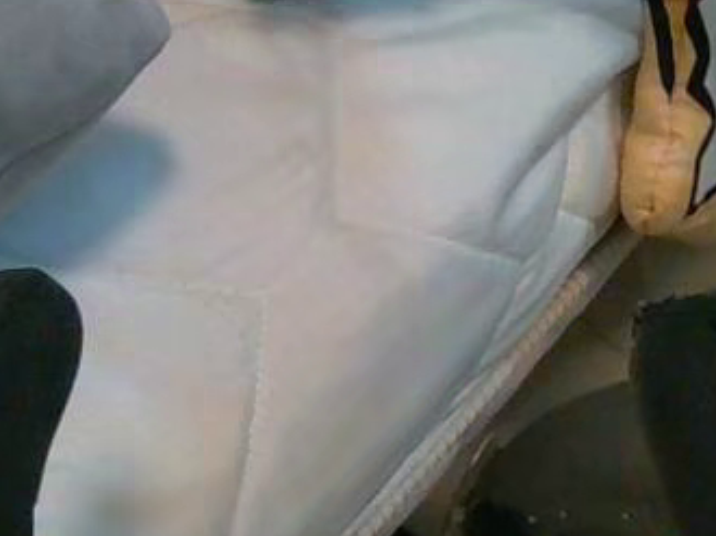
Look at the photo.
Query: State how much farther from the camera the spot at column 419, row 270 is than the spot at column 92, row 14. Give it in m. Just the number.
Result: 0.103
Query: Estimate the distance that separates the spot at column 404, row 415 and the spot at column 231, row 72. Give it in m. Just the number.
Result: 0.130
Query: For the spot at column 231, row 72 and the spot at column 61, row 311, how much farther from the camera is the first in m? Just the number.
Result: 0.203
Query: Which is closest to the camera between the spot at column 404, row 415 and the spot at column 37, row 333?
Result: spot at column 37, row 333
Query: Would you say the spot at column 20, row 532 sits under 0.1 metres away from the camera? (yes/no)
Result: yes
